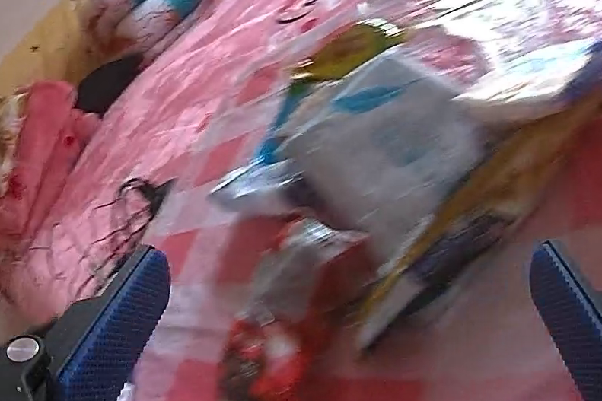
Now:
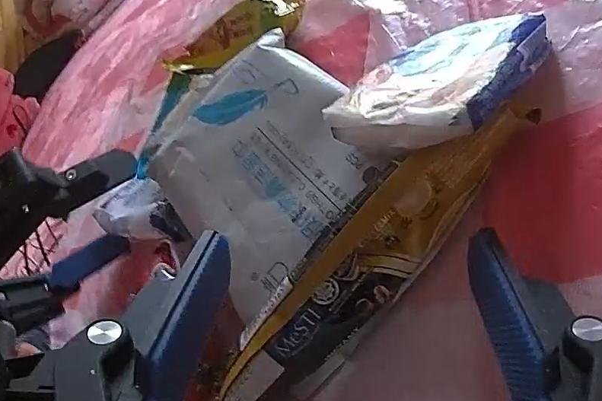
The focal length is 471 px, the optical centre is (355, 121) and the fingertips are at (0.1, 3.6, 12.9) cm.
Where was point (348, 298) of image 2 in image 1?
[472, 232]
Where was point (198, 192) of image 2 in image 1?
[342, 163]
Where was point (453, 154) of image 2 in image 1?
[552, 127]
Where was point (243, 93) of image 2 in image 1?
[377, 89]
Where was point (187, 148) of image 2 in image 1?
[328, 131]
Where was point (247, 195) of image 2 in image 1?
[385, 163]
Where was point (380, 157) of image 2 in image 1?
[498, 132]
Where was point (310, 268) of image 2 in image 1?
[440, 214]
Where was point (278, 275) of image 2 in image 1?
[414, 220]
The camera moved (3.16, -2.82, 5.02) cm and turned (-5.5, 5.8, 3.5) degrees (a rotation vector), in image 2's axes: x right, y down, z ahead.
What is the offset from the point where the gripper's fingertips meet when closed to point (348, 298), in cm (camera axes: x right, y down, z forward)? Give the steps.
In image 1: (472, 232)
Lens distortion: small
Without the rotation = (472, 232) rotated by (5.5, -5.8, -3.5) degrees = (426, 178)
Disparity in y = 178 - 298 = -120 px
Pixels from centre = 178 - 121 = 57 px
Depth = (focal length * move down - pixels from centre * move ahead) / disparity = (471 * (-2.82) - 57 * 5.02) / (-120) = (-1328.22 - 286.14) / (-120) = -1614.36 / (-120) = 13.5 cm
Right of the camera ~ -0.2 cm
Down from the camera ~ 5.3 cm
From the fingertips = (right, down, depth) - fingertips = (-0.2, 5.3, 13.5) - (0.1, 3.6, 12.9) = (-0.3, 1.7, 0.6) cm
Would the fingertips close on that exact spot? maybe
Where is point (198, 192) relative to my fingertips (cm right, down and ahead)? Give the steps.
In image 1: (342, 163)
Lens distortion: too large to triangulate
Depth ~ 17.6 cm
Right of the camera ~ -6.2 cm
Down from the camera ~ 2.8 cm
From the fingertips = (right, down, depth) - fingertips = (-6.2, 2.8, 17.6) - (0.1, 3.6, 12.9) = (-6.3, -0.8, 4.7) cm
Would the fingertips close on that exact spot? no
